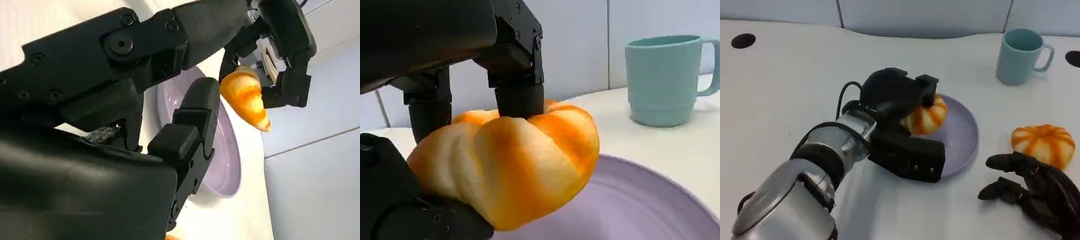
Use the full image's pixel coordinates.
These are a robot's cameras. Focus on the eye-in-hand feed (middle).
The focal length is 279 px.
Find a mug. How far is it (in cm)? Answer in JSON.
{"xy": [666, 80], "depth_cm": 27.9}
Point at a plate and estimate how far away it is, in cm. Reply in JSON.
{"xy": [638, 227], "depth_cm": 17.5}
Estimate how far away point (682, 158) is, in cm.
24.3
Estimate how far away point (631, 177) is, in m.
0.200
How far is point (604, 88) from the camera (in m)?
0.462
